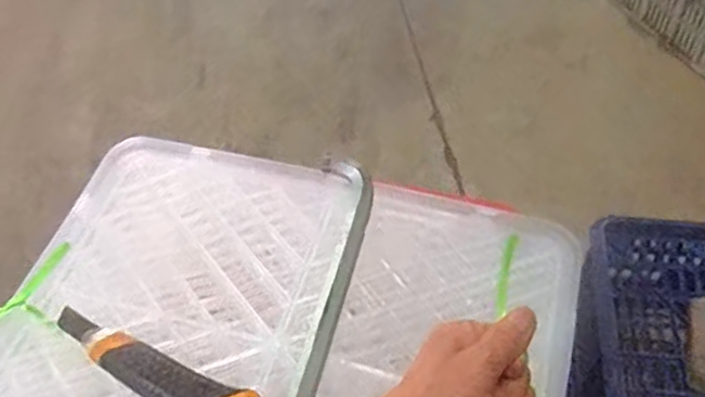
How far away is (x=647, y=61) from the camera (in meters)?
1.33

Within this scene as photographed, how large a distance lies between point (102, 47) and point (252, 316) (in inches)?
47.20

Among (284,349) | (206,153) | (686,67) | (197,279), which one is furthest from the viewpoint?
(686,67)

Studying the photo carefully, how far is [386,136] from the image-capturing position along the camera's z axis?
124.8 centimetres

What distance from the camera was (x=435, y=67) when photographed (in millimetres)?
1323

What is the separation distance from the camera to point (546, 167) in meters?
1.15

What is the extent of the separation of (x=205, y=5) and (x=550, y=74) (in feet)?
2.68

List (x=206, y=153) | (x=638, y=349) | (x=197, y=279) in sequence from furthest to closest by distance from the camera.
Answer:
(x=638, y=349) > (x=206, y=153) > (x=197, y=279)

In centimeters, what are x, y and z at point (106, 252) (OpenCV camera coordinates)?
(-20.6, 4.5, 56.6)

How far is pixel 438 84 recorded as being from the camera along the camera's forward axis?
1297 millimetres

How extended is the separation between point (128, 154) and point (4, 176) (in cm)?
80.2

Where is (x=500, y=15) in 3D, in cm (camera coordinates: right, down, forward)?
(32.8, -40.2, 145.9)

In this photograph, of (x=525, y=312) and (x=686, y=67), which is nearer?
(x=525, y=312)

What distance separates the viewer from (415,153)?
47.80 inches

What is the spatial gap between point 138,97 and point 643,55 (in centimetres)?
102.7

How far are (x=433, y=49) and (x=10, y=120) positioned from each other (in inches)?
34.59

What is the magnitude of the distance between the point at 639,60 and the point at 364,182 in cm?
101.9

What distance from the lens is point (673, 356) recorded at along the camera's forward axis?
28.52 inches

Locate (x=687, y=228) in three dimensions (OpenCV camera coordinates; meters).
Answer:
(0.433, 0.039, 0.846)

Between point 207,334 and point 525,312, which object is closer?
point 525,312

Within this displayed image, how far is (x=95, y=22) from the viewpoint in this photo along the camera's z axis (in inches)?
61.60

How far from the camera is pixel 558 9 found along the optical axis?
146.5 cm
